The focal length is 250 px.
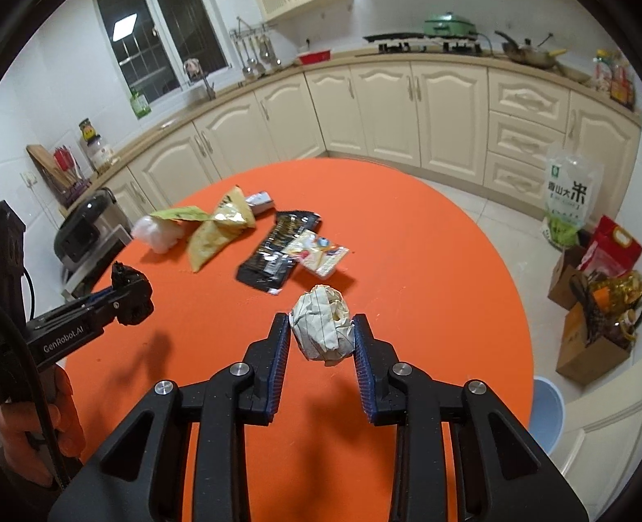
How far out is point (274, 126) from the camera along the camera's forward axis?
135.7cm

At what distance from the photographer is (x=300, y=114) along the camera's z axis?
4.719 ft

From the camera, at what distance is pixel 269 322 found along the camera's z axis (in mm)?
178

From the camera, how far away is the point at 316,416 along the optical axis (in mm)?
125

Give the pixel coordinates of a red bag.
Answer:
(613, 247)

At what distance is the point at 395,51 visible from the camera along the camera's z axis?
0.93 m

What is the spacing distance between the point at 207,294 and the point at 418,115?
1.31m

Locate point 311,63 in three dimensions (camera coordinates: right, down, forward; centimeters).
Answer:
(-6.0, -136.4, 135.8)

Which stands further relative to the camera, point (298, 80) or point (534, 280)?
point (298, 80)

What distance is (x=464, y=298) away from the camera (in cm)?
15.2

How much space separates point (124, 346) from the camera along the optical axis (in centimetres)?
19.0

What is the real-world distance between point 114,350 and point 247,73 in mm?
2033

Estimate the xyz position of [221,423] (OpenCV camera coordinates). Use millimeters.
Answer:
(-25, 42, 51)

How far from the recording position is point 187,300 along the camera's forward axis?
0.697 feet

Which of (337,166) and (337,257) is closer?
(337,257)

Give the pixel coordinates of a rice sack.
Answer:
[569,198]

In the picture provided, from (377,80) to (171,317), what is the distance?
54.88 inches

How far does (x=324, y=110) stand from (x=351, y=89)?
0.29 m

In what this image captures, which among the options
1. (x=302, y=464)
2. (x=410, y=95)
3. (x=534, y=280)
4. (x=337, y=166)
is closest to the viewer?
(x=302, y=464)

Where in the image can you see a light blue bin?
(545, 411)
